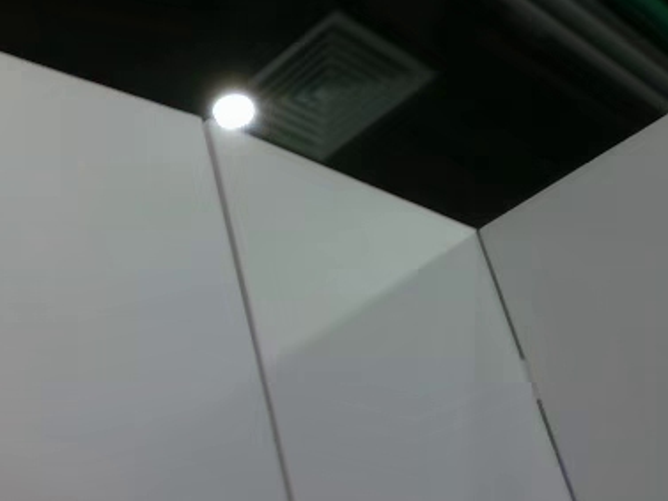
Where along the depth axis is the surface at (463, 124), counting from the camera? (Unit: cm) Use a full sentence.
The depth of the surface at (463, 124) is 396.4 centimeters.
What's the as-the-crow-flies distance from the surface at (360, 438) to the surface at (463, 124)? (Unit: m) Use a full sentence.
Taking depth into account, the surface at (360, 438) and the surface at (463, 124) are 3.218 meters apart.
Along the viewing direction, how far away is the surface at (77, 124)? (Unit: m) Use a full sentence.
From the viewpoint of this photo, the surface at (77, 124) is 0.786 meters away.
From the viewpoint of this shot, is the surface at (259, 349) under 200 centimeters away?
yes
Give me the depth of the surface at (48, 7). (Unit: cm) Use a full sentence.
From the lens, the surface at (48, 7) is about 283.3 centimeters away.
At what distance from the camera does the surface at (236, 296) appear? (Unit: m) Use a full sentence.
The surface at (236, 296) is at a depth of 0.816 meters.
